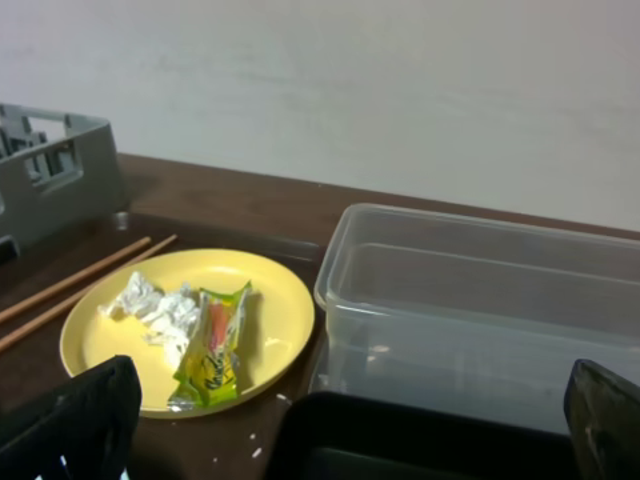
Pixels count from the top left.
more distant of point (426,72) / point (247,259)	Point (426,72)
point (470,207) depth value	588 mm
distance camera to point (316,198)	592 mm
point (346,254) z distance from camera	299 mm
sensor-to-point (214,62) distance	602 mm
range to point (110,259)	430 mm
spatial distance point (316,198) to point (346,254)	302 mm
